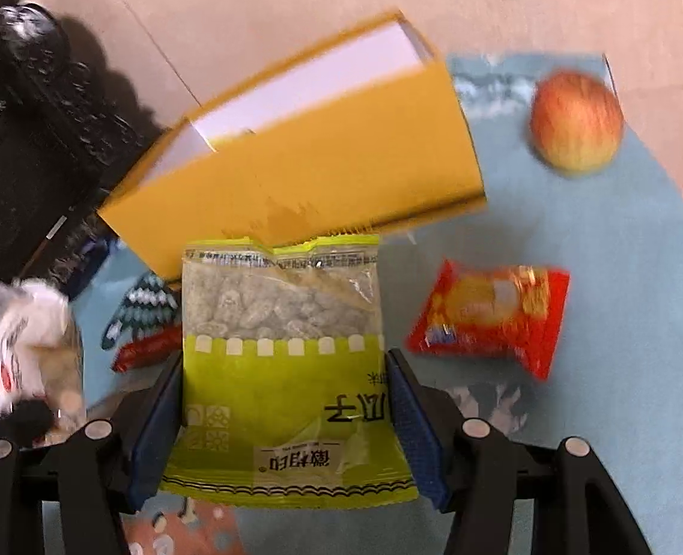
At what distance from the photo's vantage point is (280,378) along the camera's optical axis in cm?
10.7

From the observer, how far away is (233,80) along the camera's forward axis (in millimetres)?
474

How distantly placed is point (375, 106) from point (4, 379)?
24.7 centimetres

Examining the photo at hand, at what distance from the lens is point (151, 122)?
1.792 feet

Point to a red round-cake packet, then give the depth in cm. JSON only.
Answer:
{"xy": [491, 318], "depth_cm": 17.8}

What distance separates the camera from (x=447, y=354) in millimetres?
201

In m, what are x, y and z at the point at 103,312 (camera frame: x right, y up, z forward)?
(-0.317, -0.050, 0.421)

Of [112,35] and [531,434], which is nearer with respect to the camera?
[531,434]

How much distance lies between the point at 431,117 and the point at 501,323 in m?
0.129

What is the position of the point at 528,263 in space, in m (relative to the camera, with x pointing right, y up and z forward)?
(0.119, 0.007, 0.212)

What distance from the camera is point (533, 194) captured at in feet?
0.808

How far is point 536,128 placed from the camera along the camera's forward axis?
0.230 metres

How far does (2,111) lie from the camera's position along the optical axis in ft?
1.157

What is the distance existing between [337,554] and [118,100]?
69.6 cm

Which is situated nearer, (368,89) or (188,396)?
(188,396)

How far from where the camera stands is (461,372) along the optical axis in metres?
0.191

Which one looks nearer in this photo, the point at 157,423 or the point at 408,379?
the point at 157,423

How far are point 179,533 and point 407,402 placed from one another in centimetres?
19.7
